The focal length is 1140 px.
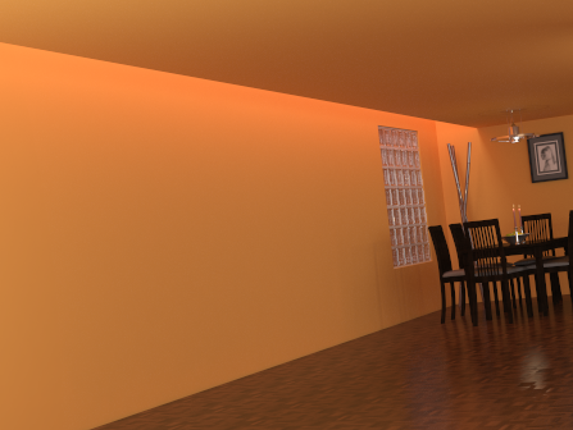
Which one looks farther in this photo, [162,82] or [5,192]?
[162,82]

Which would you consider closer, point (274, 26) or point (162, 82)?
point (274, 26)

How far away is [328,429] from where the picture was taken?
4.73 metres

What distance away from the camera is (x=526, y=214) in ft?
35.7

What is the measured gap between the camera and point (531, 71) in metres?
7.16

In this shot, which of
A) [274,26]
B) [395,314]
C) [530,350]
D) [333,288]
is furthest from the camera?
[395,314]

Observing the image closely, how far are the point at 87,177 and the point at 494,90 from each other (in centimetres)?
335

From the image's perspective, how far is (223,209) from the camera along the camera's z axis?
709 centimetres

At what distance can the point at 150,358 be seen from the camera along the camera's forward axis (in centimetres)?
618

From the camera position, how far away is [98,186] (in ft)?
19.4

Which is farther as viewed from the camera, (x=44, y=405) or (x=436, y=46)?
(x=436, y=46)

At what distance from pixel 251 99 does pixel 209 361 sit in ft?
6.12

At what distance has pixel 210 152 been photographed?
7.03 metres

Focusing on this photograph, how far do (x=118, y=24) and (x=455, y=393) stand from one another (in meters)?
2.26

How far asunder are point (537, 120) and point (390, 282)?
2.47 metres

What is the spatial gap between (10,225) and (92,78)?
1060mm

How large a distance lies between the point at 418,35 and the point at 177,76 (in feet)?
6.04

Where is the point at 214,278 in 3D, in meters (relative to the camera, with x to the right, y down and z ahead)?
(-0.42, 0.38, 6.90)

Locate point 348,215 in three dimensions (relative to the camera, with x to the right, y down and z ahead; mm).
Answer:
(484, 5, 8909)

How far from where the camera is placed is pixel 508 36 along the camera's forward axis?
5720mm

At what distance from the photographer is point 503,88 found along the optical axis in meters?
7.99

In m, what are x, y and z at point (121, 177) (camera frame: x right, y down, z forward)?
(-0.86, -0.20, 6.12)

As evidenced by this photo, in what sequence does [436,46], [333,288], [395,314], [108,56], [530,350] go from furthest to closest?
[395,314] > [333,288] > [530,350] > [436,46] > [108,56]
